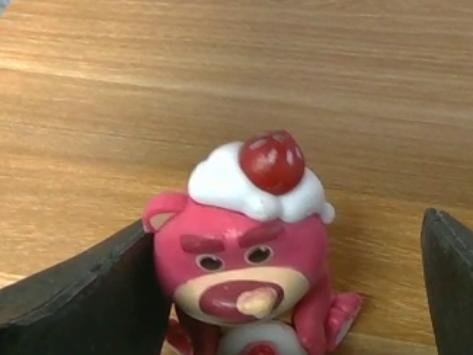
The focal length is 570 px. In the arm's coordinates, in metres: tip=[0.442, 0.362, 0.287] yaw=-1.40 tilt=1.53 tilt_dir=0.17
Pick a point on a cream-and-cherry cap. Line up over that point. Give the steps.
Cream-and-cherry cap: at (261, 179)
Spot straight below the gripper: (297, 223)
Error right in the picture ≈ -0.006 m
Error up in the picture ≈ -0.008 m (measured parallel to the ground, though from here the point appears above the landing spot)
Picture right, in the arm's axes = (cos(yaw), sin(yaw)) = (cos(-1.40), sin(-1.40)) = (0.170, -0.985)
Picture up, in the arm's axes = (-sin(yaw), cos(yaw)) = (0.985, 0.170)
Move = error right * picture right + error up * picture up = -0.006 * (0.170, -0.985) + (-0.008) * (0.985, 0.170) = (-0.009, 0.005) m
Target = tip + move = (0.442, 0.362) + (-0.009, 0.005) = (0.433, 0.367) m
Length of the move = sqrt((-0.009)^2 + 0.005^2) = 0.010 m
Already lined up (within 0.02 m)? 0.010 < 0.02, so yes
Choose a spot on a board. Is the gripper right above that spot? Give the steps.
Board: at (396, 70)
Spot straight below the gripper: (297, 223)
Error right in the picture ≈ 0.033 m
Error up in the picture ≈ 0.074 m
Picture right, in the arm's axes = (cos(yaw), sin(yaw)) = (cos(-1.40), sin(-1.40)) = (0.170, -0.985)
Picture up, in the arm's axes = (-sin(yaw), cos(yaw)) = (0.985, 0.170)
Move = error right * picture right + error up * picture up = 0.033 * (0.170, -0.985) + 0.074 * (0.985, 0.170) = (0.079, -0.020) m
Target = tip + move = (0.442, 0.362) + (0.079, -0.020) = (0.521, 0.342) m
Length of the move = sqrt(0.079^2 + (-0.020)^2) = 0.081 m
Lined up (within 0.02 m)? 0.081 >= 0.02, so no
